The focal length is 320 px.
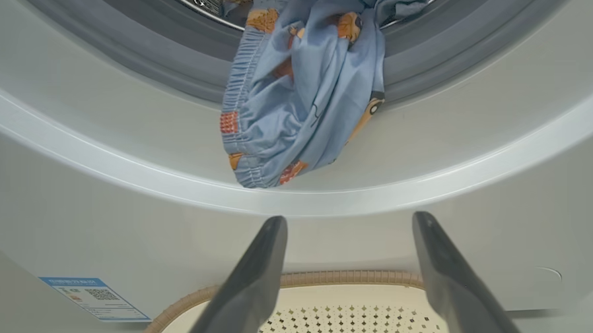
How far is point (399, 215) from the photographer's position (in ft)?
0.842

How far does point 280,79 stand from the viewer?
0.708 ft

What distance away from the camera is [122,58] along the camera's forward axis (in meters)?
0.223

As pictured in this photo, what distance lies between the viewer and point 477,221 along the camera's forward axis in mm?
254

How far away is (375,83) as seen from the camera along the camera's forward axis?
20.4 cm

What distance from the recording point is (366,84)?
20.1 centimetres

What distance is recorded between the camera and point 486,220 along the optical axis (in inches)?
9.90

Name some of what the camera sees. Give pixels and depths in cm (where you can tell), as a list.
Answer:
- grey gasket (119, 51): 22.0 cm
- clothes (304, 84)
- washing machine (581, 197)

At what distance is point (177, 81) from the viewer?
9.04 inches
